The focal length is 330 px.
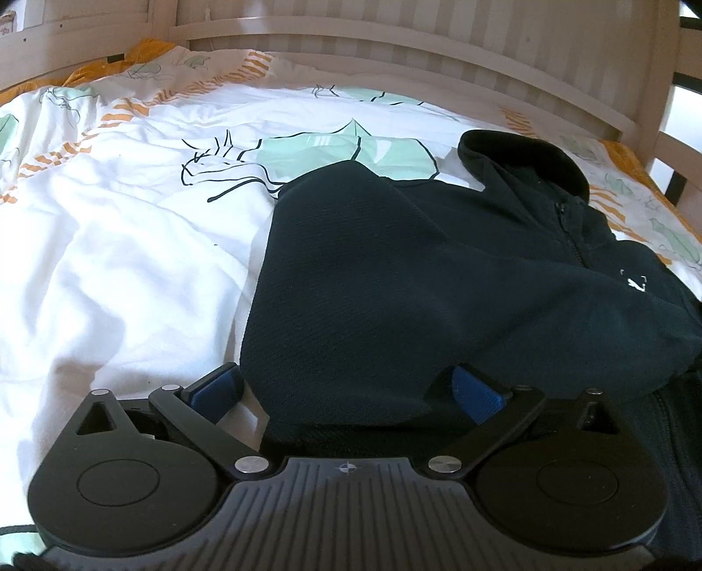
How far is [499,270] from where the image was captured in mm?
170

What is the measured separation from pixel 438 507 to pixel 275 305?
9.9 centimetres

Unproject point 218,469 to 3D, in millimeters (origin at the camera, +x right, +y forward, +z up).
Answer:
(-28, 60, -38)

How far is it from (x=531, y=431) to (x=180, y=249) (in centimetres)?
18.9

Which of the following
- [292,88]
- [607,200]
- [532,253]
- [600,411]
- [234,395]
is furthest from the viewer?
[292,88]

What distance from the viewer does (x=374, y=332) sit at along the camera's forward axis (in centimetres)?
13.4

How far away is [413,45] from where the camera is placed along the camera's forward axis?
0.800 metres

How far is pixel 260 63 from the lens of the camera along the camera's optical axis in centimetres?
80.7

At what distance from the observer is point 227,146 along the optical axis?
0.336 meters

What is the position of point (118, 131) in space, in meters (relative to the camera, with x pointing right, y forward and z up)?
(-0.347, 0.355, 0.247)

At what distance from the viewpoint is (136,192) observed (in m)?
0.217

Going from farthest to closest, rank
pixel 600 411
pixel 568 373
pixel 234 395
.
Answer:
pixel 568 373 → pixel 234 395 → pixel 600 411

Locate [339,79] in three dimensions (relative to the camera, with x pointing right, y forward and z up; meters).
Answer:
(-0.023, 0.764, 0.595)

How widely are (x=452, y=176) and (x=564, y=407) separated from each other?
12.90 inches

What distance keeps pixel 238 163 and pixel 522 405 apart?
0.300 meters

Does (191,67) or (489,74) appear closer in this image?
(191,67)

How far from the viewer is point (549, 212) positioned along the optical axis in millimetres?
261

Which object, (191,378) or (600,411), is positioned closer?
(600,411)

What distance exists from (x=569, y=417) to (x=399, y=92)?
864mm

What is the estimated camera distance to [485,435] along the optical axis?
2.70 inches

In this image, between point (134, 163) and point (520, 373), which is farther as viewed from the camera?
point (134, 163)

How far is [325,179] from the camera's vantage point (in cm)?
16.8

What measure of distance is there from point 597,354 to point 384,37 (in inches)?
42.37
